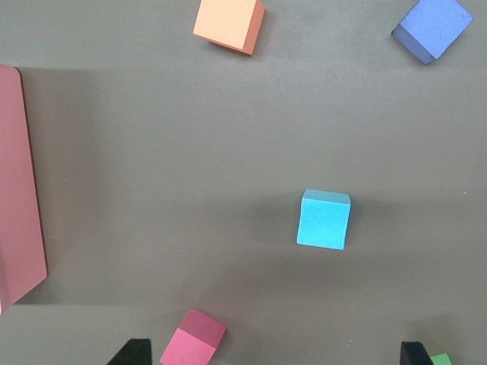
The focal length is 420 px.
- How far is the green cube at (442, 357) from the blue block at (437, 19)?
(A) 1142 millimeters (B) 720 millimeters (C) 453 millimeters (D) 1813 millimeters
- (C) 453 millimeters
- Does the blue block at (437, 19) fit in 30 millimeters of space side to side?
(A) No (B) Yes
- (A) No
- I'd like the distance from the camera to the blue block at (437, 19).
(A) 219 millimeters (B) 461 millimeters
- (B) 461 millimeters
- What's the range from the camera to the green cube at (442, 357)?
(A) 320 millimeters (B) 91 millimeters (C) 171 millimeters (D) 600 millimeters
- (D) 600 millimeters
